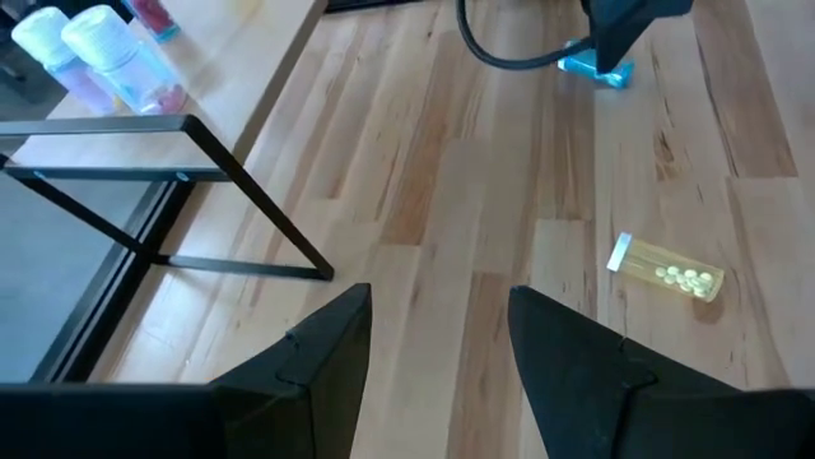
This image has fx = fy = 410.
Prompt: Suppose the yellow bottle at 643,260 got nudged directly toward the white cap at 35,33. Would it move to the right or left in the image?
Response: left

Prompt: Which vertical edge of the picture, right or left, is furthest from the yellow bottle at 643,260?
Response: left

